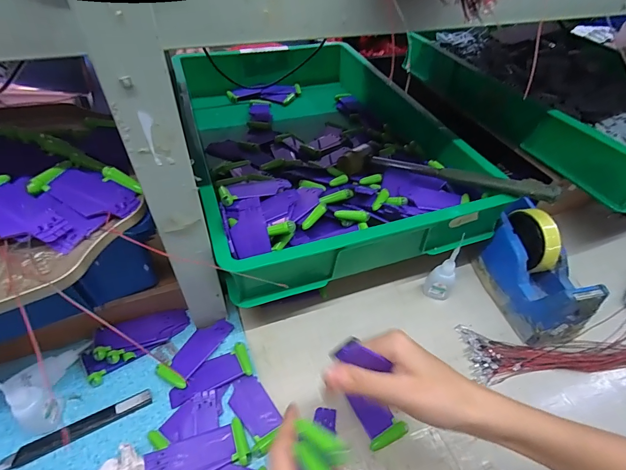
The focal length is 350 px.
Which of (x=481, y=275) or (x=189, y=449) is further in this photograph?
(x=481, y=275)

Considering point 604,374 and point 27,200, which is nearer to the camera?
point 27,200

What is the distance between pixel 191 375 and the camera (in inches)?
14.93

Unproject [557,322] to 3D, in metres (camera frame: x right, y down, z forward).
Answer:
(0.284, 0.102, 0.403)

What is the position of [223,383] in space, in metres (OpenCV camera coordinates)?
(-0.099, 0.164, 0.381)

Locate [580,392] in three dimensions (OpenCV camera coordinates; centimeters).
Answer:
(30.6, 18.0, 39.6)

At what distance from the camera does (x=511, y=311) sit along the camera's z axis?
17.64 inches

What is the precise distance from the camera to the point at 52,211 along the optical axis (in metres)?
0.285

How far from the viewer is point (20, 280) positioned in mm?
261

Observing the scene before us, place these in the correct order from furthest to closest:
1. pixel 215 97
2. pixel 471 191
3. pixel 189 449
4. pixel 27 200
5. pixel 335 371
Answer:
pixel 215 97, pixel 471 191, pixel 189 449, pixel 27 200, pixel 335 371

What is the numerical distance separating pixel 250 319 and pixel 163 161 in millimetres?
245

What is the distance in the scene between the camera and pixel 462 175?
431 mm

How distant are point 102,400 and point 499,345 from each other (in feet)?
1.507

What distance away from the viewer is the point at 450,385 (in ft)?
0.853

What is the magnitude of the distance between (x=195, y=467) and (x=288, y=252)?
221 millimetres

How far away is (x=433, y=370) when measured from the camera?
0.868ft

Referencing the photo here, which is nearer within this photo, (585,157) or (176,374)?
(176,374)

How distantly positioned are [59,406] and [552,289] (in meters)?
0.584

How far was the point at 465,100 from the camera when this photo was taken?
2.108ft

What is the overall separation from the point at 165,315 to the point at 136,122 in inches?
10.44

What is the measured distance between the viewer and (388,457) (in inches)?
13.65

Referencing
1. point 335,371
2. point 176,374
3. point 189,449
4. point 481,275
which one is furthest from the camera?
point 481,275

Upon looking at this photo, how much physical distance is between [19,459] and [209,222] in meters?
0.282
